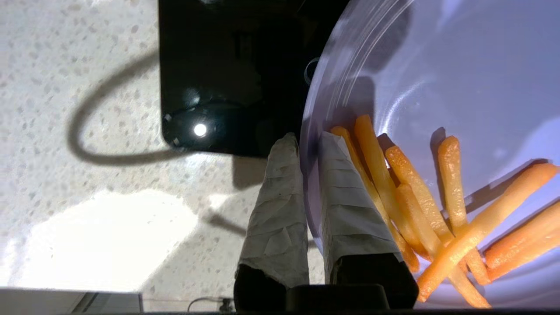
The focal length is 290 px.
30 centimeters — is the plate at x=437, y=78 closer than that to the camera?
Yes.
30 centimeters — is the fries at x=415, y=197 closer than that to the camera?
Yes.
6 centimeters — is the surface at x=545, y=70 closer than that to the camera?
No.
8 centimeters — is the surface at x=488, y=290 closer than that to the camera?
No.
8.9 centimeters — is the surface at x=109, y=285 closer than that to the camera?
No.
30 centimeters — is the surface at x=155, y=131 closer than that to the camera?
Yes.
